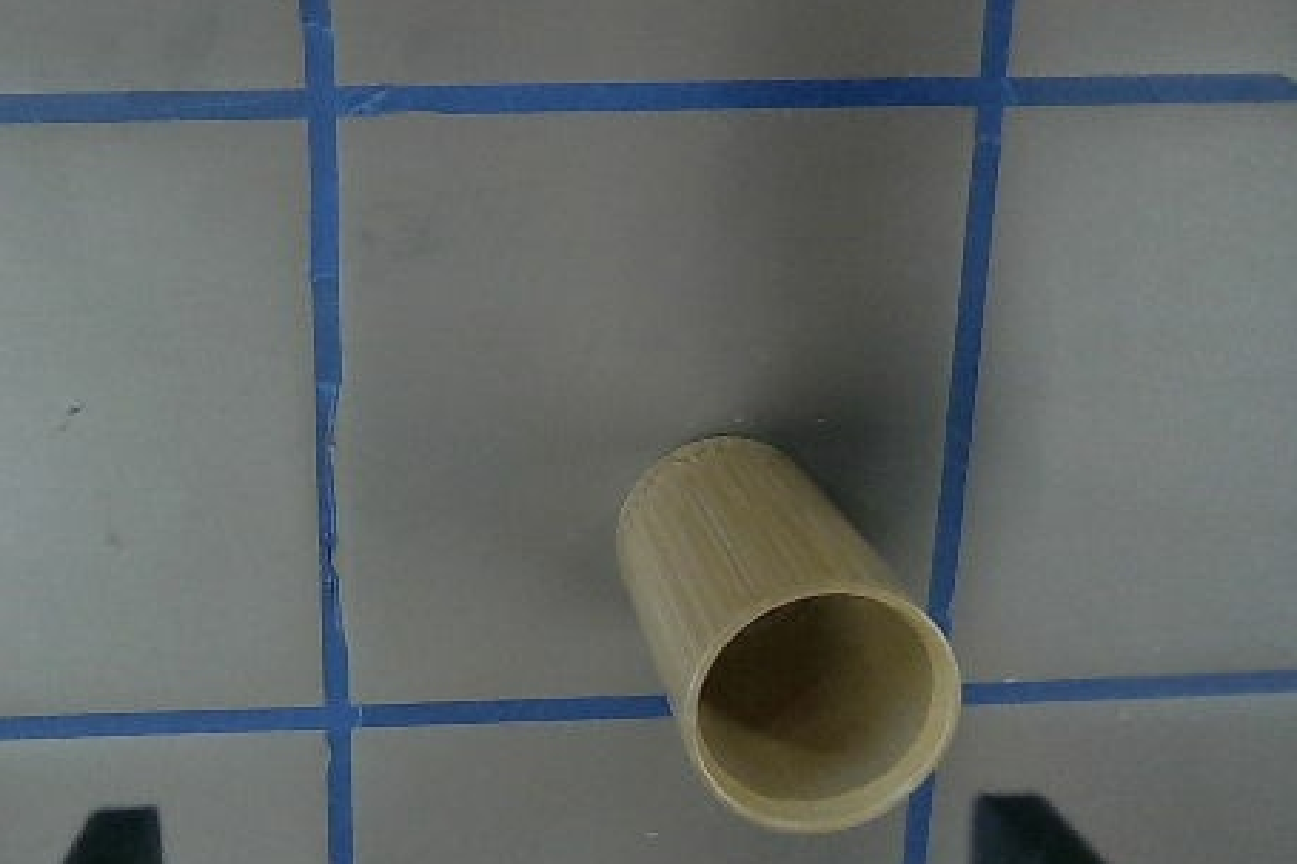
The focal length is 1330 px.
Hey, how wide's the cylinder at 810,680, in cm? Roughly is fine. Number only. 8
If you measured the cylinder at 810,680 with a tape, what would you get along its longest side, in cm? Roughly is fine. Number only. 14
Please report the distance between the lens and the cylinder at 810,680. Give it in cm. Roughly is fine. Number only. 45
